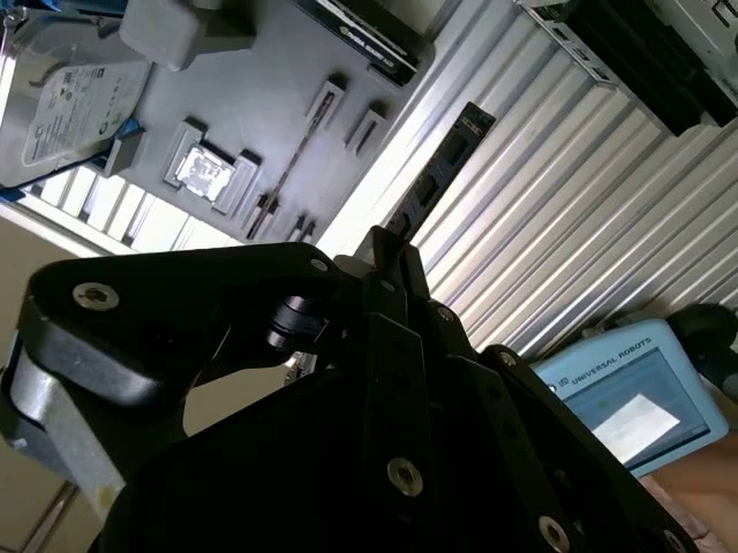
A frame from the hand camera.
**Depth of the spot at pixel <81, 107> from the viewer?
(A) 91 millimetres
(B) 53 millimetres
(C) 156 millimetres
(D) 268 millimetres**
(D) 268 millimetres

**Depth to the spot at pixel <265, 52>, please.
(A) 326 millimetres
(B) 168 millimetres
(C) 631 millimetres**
(A) 326 millimetres

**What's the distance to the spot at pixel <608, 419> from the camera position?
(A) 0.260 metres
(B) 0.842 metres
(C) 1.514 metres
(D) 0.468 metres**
(D) 0.468 metres

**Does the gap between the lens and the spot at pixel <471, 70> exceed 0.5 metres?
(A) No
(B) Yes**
(A) No

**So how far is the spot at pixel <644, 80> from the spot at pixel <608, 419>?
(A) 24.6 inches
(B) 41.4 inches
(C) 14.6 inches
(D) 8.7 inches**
(C) 14.6 inches

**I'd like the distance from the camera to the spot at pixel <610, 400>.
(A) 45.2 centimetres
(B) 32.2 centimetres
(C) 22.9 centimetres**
(A) 45.2 centimetres

